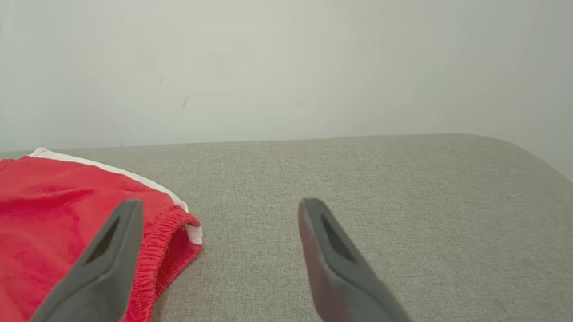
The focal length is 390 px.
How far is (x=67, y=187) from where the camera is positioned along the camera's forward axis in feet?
1.037

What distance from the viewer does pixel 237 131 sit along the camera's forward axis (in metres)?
0.614

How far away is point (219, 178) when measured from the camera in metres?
0.372

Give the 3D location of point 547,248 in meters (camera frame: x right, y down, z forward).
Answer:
(0.191, 0.064, 0.311)

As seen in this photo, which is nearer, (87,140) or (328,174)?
(328,174)

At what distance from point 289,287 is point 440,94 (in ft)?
1.496

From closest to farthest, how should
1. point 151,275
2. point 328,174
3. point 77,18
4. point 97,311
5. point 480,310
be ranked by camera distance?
1. point 97,311
2. point 151,275
3. point 480,310
4. point 328,174
5. point 77,18

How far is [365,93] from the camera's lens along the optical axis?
0.603 metres

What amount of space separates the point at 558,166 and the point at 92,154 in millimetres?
708

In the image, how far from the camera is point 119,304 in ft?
0.263

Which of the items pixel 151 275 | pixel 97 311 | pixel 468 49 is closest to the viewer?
pixel 97 311

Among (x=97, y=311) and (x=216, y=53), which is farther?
(x=216, y=53)

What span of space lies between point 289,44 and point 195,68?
139mm

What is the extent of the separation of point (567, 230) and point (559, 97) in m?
0.377

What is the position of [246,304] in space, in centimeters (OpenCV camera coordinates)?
(-2.5, 9.0, 24.4)

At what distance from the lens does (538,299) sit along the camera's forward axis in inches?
10.48

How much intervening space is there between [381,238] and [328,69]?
1.100 ft

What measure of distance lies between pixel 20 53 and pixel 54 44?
56 mm

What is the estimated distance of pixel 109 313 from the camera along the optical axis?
0.078 meters

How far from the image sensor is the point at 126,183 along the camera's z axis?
12.73 inches

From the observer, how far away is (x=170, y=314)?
0.233 m

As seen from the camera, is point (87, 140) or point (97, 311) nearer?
point (97, 311)

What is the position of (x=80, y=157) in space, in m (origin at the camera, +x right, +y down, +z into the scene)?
(-0.237, -0.005, 0.425)
